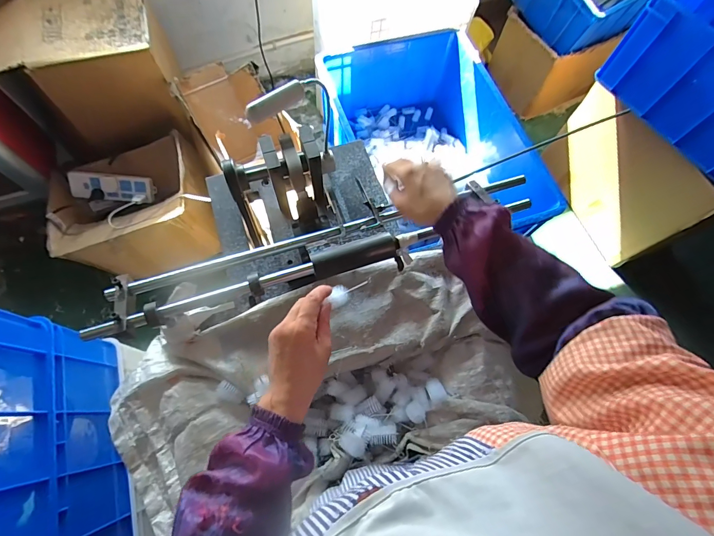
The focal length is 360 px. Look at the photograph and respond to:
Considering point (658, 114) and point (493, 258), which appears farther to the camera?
point (658, 114)

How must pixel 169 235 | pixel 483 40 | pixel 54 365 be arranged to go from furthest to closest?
1. pixel 483 40
2. pixel 169 235
3. pixel 54 365

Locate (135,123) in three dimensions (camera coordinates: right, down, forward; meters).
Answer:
(-0.696, -0.452, 1.139)

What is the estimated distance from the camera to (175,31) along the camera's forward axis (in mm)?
1494

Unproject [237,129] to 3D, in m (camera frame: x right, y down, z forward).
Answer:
(-0.392, -0.453, 1.188)

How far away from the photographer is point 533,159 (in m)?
0.819

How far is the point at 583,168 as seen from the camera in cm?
127.3

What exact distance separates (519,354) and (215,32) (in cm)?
168.9

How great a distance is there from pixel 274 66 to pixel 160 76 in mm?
675

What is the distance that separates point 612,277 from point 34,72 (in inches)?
76.30

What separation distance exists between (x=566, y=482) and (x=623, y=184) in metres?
1.247

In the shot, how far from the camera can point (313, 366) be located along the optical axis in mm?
383

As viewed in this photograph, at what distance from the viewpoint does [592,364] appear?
309 millimetres

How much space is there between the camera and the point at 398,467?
1.606 feet

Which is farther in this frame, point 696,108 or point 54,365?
point 696,108

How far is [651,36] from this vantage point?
2.691 feet

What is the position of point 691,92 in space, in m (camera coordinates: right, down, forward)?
(0.745, -0.390, 0.807)

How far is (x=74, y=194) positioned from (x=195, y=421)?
1.017m

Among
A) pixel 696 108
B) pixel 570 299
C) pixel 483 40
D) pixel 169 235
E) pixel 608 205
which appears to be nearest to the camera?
pixel 570 299

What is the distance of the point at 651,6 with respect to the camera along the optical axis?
2.628 ft

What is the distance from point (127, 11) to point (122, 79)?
0.593 ft

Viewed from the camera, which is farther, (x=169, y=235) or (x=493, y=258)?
(x=169, y=235)

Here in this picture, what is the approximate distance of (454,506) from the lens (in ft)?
0.746
